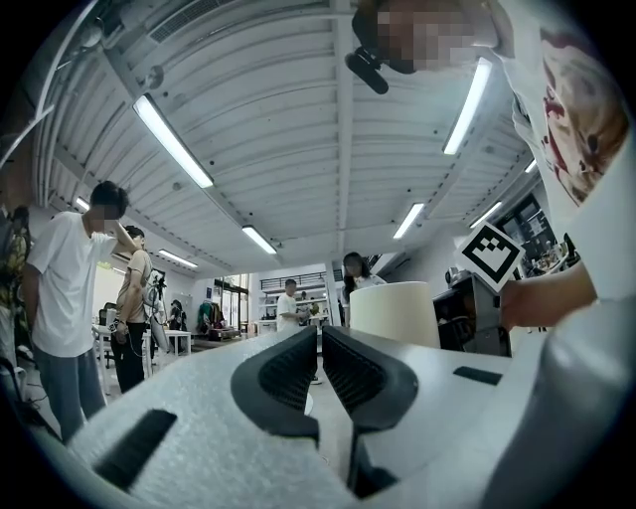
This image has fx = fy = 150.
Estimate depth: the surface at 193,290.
4.76 m.

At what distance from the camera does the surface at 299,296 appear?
4.15 m.

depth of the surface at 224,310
5.41 m.

